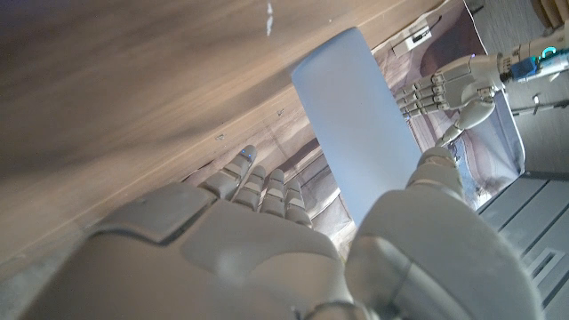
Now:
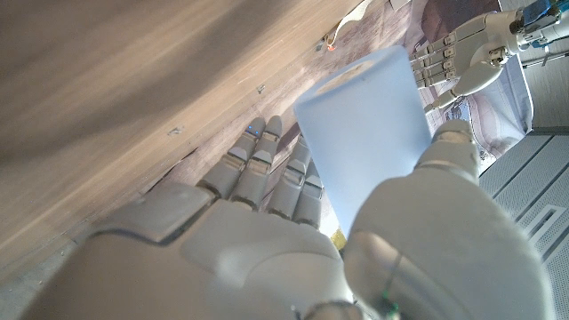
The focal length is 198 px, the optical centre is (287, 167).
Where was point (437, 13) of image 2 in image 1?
[434, 62]
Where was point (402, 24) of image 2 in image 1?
[403, 68]
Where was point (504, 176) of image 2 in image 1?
[503, 216]
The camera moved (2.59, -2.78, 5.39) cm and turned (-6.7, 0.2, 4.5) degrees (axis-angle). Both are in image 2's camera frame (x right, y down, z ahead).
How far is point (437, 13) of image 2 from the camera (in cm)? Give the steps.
In image 1: (434, 62)
Lens distortion: small, but non-square pixels can throw off triangulation
Estimated depth ≈ 83.1 cm
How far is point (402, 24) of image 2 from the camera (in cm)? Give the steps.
In image 1: (403, 68)
Lens distortion: small, but non-square pixels can throw off triangulation
Estimated depth ≈ 79.5 cm
